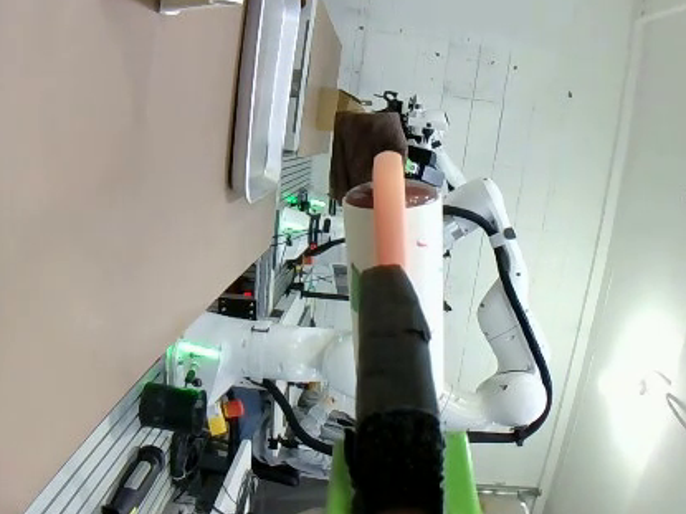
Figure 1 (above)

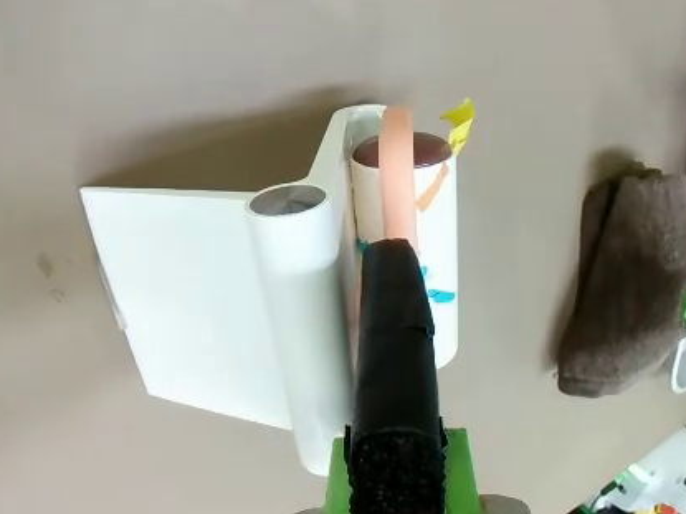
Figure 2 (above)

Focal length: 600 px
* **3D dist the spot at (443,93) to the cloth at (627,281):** 19 cm
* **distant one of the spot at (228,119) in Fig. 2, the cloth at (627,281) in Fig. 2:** the cloth at (627,281) in Fig. 2
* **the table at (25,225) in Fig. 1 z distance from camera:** 34 cm
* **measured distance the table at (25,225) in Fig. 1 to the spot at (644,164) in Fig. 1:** 398 cm
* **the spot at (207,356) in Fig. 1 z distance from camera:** 110 cm
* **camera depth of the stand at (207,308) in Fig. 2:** 22 cm
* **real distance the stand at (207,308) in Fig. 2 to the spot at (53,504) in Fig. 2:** 15 cm
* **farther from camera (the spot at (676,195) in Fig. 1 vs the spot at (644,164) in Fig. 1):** the spot at (644,164) in Fig. 1
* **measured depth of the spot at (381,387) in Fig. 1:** 13 cm
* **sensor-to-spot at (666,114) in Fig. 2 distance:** 39 cm
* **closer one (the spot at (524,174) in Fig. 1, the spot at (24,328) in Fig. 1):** the spot at (24,328) in Fig. 1
